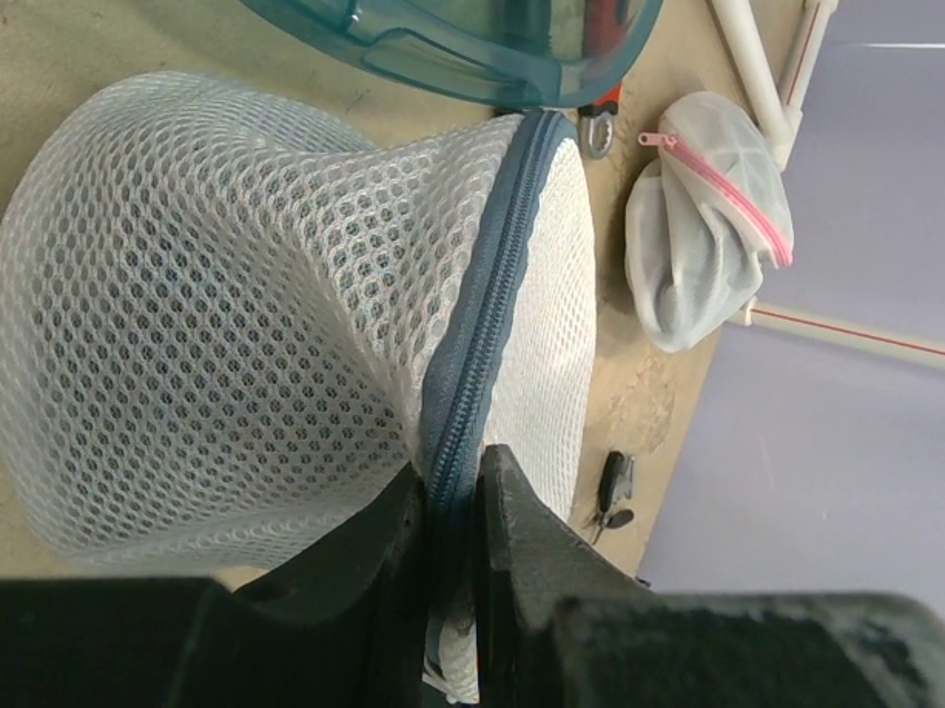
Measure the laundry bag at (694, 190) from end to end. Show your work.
Physical size: about 16.1 cm
Opposite edges: (672, 103), (728, 317)
Size in pixels = sqrt((728 - 672)^2 + (317 - 103)^2) = 221 px
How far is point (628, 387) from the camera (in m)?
0.609
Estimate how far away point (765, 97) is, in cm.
63.4
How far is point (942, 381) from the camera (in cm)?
71.6
